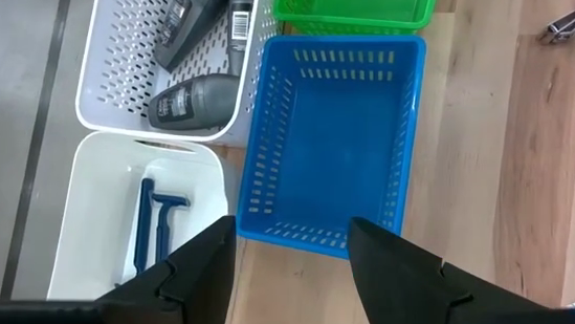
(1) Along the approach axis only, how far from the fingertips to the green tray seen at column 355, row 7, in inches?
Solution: 9.0 inches
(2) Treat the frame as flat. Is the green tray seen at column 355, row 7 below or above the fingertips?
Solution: Above
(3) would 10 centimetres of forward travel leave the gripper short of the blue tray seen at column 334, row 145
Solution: Yes
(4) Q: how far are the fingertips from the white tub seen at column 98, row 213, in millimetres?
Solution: 251 millimetres
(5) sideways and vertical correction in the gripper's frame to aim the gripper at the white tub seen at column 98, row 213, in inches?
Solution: 6.2 inches to the left, then 3.1 inches down
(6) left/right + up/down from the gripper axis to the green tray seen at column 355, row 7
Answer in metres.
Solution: 0.069 metres to the right, then 0.095 metres up
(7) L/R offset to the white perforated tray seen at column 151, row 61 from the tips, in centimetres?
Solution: 12.4 centimetres to the left
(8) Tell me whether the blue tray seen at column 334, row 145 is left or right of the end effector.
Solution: Right
